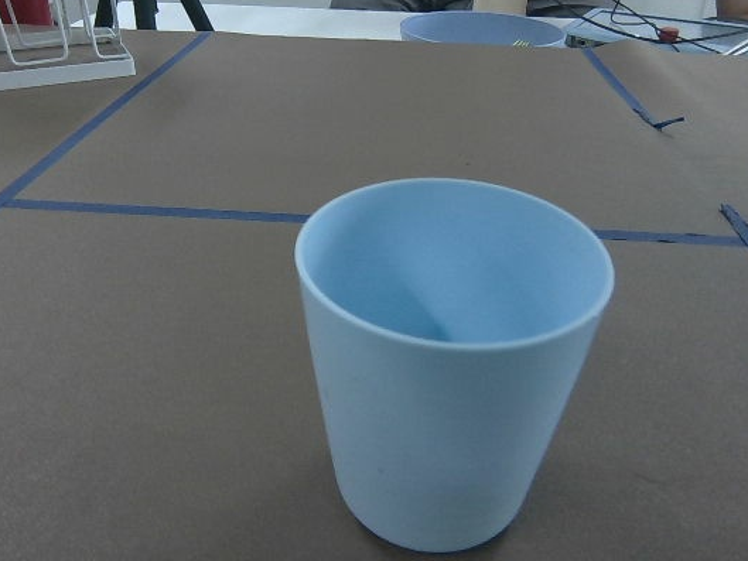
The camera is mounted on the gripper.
need width of the light blue cup near column 457, row 296
Give it in mm. Roughly is fine. Say it as you would aloud.

Seventy-two millimetres.

So how long's the light blue cup near column 457, row 296? Give it in mm. Roughly is fine. Say it as you would aloud.

One hundred four millimetres.

